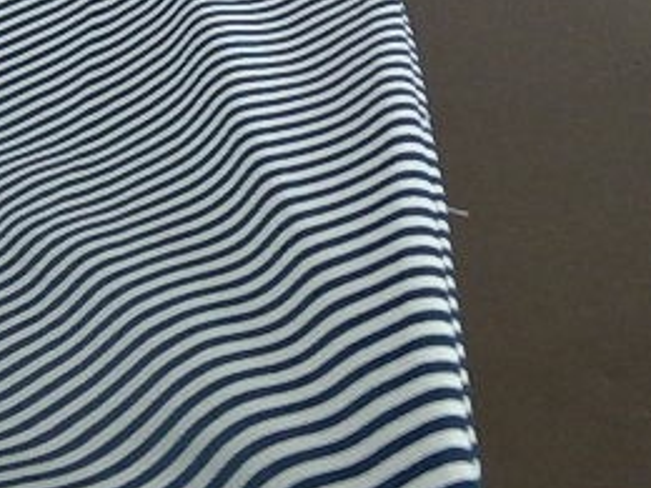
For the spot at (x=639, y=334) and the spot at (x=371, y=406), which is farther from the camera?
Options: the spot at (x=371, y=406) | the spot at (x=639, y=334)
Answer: the spot at (x=639, y=334)
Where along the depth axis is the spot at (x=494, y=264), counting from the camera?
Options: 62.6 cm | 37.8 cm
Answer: 37.8 cm
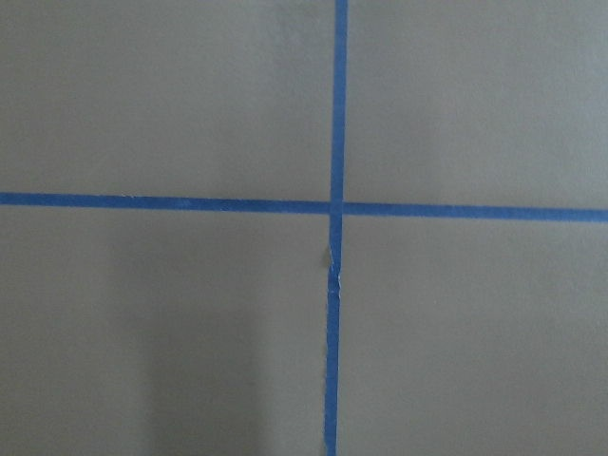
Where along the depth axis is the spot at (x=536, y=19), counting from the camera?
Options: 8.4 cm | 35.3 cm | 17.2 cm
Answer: 35.3 cm
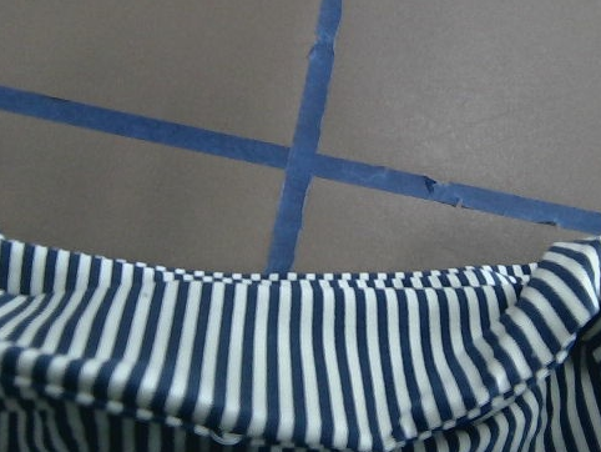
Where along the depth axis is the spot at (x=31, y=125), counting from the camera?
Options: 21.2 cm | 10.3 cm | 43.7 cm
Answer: 21.2 cm
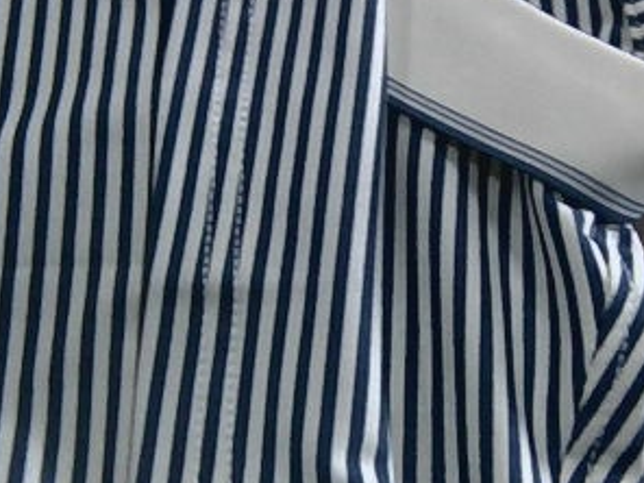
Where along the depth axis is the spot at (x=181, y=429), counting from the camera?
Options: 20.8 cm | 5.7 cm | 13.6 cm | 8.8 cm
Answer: 20.8 cm
